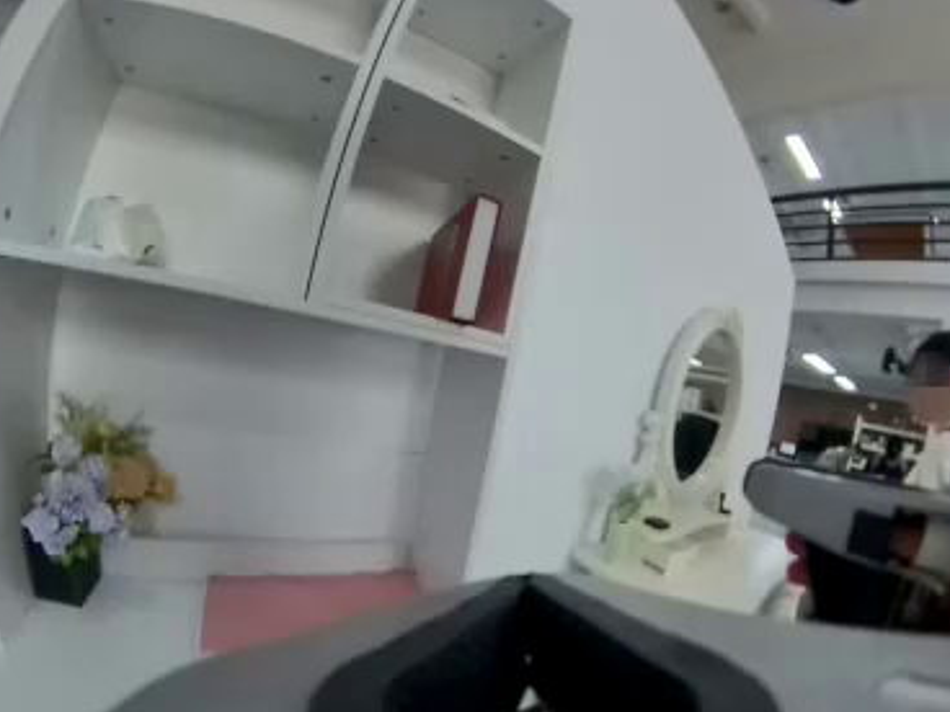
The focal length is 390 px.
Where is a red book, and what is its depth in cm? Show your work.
Location: (458, 254)
Edges: (443, 319), (471, 198)
Apparent size = sqrt((471 - 443)^2 + (319 - 198)^2) = 124 px
True size: about 16.8 cm
Depth = focal length * true size / apparent size = 390 * 16.8 / 124 = 52.8 cm
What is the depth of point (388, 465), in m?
0.74
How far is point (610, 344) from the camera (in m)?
1.01
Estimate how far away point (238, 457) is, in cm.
59.1
